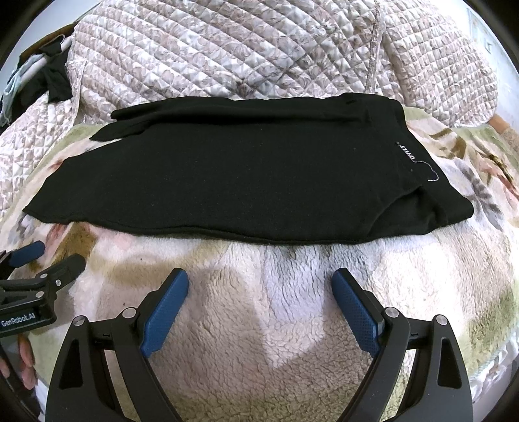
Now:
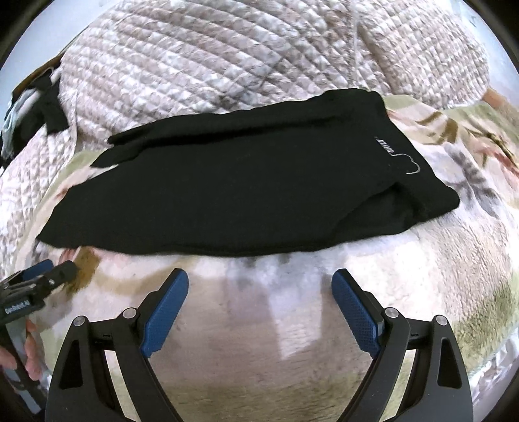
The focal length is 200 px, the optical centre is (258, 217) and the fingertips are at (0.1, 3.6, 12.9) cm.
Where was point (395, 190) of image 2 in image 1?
[417, 195]
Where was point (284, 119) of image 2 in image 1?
[302, 113]
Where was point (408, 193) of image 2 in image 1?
[430, 198]
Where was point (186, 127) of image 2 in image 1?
[199, 107]
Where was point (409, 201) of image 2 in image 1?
[431, 206]
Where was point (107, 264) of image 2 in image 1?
[105, 245]
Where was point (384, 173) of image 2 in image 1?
[408, 177]
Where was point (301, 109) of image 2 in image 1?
[319, 106]
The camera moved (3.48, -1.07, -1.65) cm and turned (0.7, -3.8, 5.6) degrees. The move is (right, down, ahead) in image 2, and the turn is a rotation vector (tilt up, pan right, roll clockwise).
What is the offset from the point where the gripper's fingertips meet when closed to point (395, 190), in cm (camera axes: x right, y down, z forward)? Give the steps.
Same point in image 1: (417, 195)
Lens distortion: too large to triangulate
Depth ≈ 15.2 cm
Right of the camera ≈ 12.7 cm
Down from the camera ≈ -2.5 cm
From the fingertips = (right, down, depth) - fingertips = (12.7, -2.5, 15.2) - (0.1, 3.6, 12.9) = (12.6, -6.1, 2.3) cm
Would the fingertips close on that exact spot? no
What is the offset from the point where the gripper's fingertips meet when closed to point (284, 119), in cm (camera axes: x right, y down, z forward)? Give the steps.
Same point in image 1: (302, 113)
Lens distortion: too large to triangulate
Depth ≈ 25.8 cm
Right of the camera ≈ 3.8 cm
Down from the camera ≈ -13.9 cm
From the fingertips = (right, down, depth) - fingertips = (3.8, -13.9, 25.8) - (0.1, 3.6, 12.9) = (3.7, -17.5, 12.9) cm
Would the fingertips close on that exact spot? no
